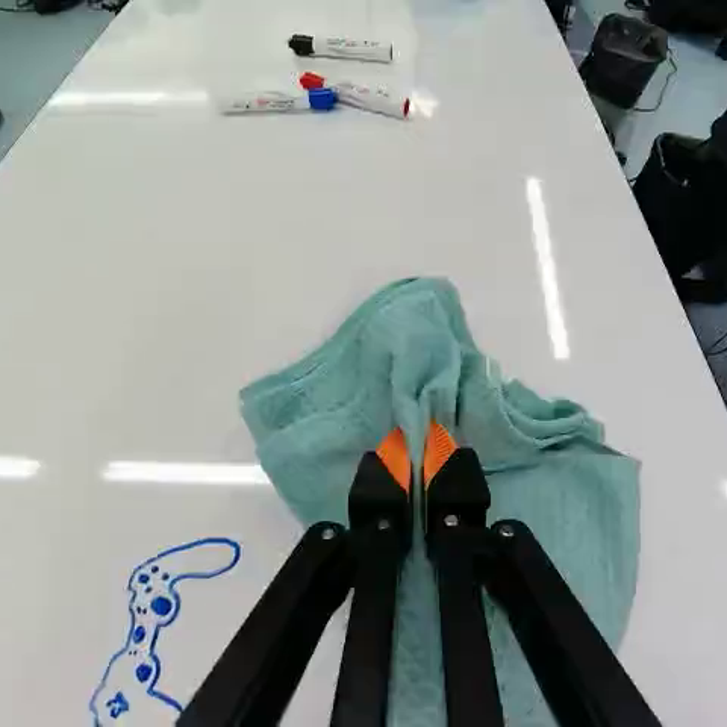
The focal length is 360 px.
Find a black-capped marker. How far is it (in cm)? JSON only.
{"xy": [353, 52], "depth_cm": 41.7}
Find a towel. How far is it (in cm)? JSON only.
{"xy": [565, 508], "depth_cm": 19.7}
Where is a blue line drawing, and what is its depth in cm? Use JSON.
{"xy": [155, 615], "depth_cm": 17.9}
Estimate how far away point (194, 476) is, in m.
0.209
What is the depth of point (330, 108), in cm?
37.6
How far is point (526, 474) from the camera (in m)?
0.197
